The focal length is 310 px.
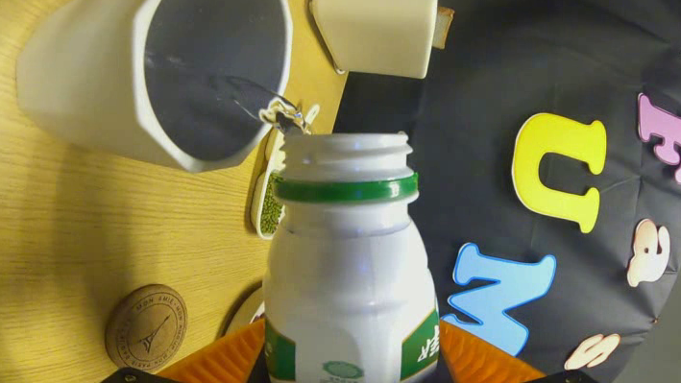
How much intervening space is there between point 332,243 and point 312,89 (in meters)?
0.457

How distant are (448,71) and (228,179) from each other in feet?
2.322

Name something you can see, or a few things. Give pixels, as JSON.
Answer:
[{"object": "cup", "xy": [165, 59]}]

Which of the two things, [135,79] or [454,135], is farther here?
[454,135]

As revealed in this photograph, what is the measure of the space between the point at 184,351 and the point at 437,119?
762mm

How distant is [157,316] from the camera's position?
0.217 meters

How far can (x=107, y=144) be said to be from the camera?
9.6 cm

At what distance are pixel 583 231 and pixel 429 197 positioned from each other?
477 mm

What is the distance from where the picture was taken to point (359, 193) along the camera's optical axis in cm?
8.1

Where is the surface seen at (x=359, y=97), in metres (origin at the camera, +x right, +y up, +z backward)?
(0.048, 0.282, -0.787)

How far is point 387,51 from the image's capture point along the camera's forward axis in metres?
0.429

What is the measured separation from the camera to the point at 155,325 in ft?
0.700

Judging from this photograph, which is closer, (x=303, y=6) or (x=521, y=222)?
(x=303, y=6)

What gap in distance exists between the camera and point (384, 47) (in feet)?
1.379

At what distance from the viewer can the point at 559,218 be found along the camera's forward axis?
0.698 metres

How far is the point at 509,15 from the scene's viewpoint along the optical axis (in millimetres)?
754

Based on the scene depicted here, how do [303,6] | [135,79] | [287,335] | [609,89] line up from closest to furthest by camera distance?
[135,79] → [287,335] → [303,6] → [609,89]

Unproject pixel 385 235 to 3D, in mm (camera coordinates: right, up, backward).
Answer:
(12, -14, -85)
